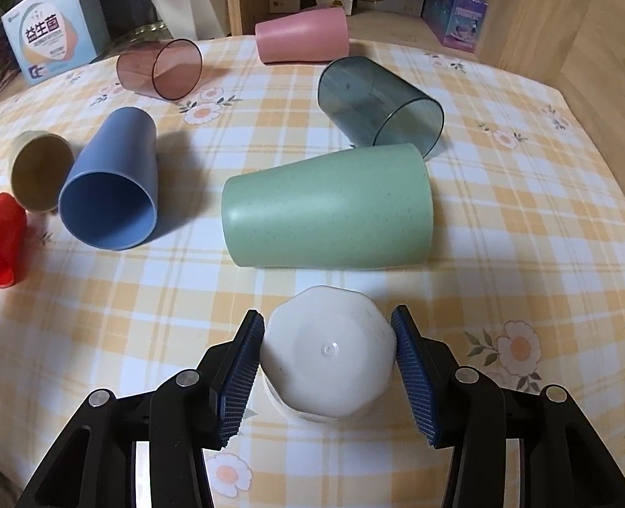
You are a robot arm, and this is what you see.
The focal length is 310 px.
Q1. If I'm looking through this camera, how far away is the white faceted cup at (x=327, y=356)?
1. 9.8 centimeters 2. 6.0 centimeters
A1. 1

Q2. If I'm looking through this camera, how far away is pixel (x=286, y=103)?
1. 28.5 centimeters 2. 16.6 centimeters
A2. 1

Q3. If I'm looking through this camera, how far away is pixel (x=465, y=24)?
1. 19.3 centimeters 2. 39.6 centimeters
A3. 2

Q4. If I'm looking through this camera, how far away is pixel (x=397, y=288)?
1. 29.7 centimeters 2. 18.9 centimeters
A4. 2

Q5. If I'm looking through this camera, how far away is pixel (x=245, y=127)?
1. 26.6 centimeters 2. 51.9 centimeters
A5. 1

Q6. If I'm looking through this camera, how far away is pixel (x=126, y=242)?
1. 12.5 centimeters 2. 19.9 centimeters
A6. 2

